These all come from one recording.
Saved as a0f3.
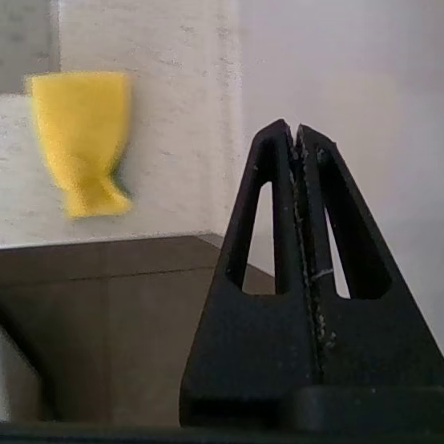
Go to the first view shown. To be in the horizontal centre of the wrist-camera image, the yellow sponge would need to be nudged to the right.
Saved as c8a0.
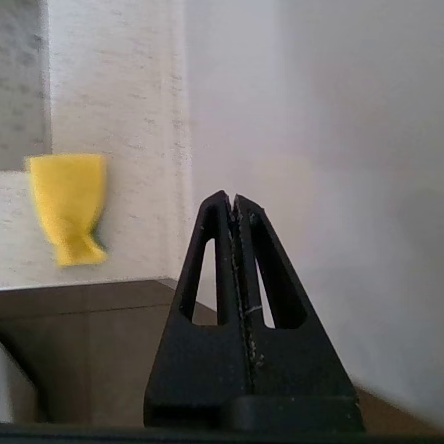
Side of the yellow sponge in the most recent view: left.
